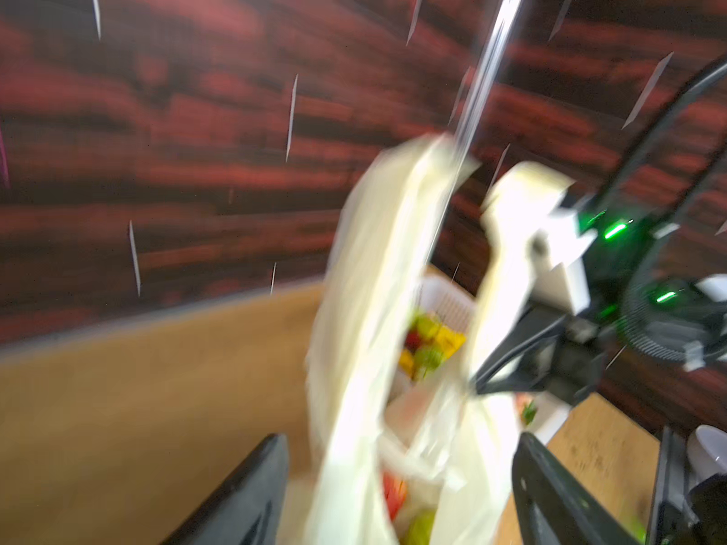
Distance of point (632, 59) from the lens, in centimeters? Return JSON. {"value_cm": 54.3}
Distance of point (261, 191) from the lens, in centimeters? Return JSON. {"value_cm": 57.0}
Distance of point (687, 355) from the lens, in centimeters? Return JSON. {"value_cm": 23.4}
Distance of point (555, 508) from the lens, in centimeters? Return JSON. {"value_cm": 6.4}
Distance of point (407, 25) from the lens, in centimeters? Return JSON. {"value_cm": 57.2}
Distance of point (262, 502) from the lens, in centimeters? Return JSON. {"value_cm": 8.1}
